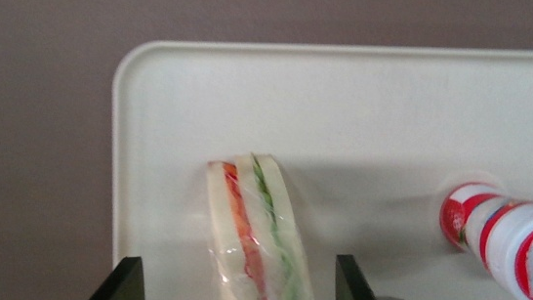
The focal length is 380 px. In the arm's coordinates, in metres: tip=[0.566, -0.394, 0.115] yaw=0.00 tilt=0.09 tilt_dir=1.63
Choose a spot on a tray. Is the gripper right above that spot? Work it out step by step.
Tray: at (359, 111)
Going straight down, the gripper lands at: (244, 205)
Error right in the picture: about 0.079 m
Error up in the picture: about 0.055 m
Picture right, in the arm's axes = (cos(yaw), sin(yaw)) = (cos(0.00), sin(0.00)) = (1.000, 0.000)
Picture up, in the arm's axes = (-sin(yaw), cos(yaw)) = (0.000, 1.000)
Move = error right * picture right + error up * picture up = 0.079 * (1.000, 0.000) + 0.055 * (0.000, 1.000) = (0.079, 0.055) m
Target = tip + move = (0.566, -0.394) + (0.079, 0.055) = (0.645, -0.339) m
Length of the move = sqrt(0.079^2 + 0.055^2) = 0.096 m
Lined up (within 0.02 m)? 0.096 >= 0.02, so no
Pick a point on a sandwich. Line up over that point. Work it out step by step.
Sandwich: at (257, 249)
Going straight down, the gripper lands at: (244, 205)
Error right in the picture: about 0.007 m
Error up in the picture: about -0.019 m
Picture right, in the arm's axes = (cos(yaw), sin(yaw)) = (cos(0.00), sin(0.00)) = (1.000, 0.000)
Picture up, in the arm's axes = (-sin(yaw), cos(yaw)) = (0.000, 1.000)
Move = error right * picture right + error up * picture up = 0.007 * (1.000, 0.000) + (-0.019) * (0.000, 1.000) = (0.007, -0.019) m
Target = tip + move = (0.566, -0.394) + (0.007, -0.019) = (0.573, -0.413) m
Length of the move = sqrt(0.007^2 + (-0.019)^2) = 0.02025 m
Lined up before the move (within 0.02 m)? 0.02025 >= 0.02, so no
